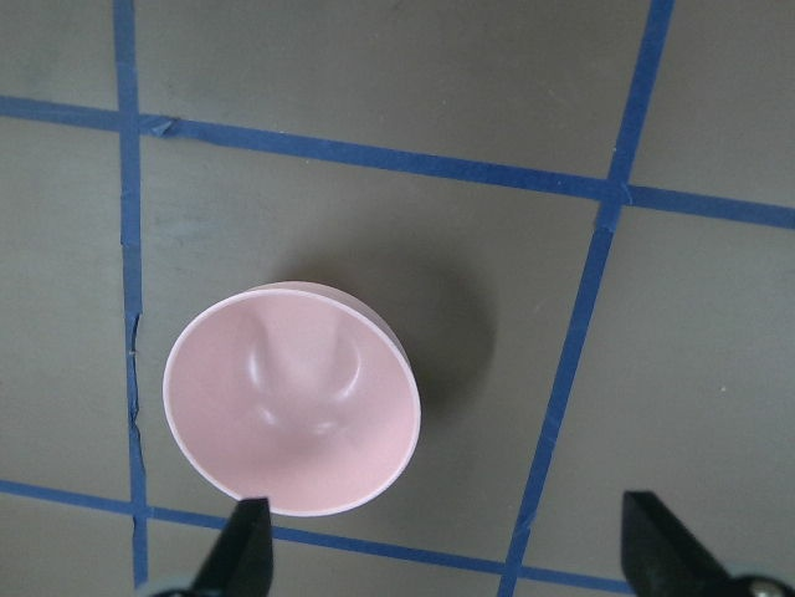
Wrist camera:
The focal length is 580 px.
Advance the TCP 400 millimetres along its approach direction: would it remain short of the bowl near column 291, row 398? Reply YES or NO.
NO
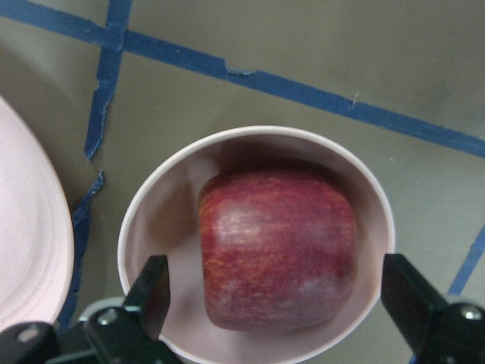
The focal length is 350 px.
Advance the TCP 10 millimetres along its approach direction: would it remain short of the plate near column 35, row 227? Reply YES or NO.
YES
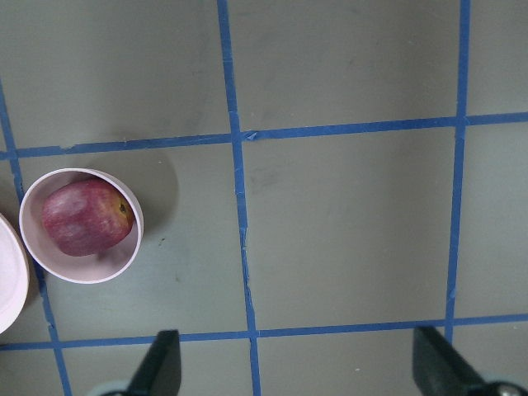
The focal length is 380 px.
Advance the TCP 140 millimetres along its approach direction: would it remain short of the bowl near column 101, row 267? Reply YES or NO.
YES
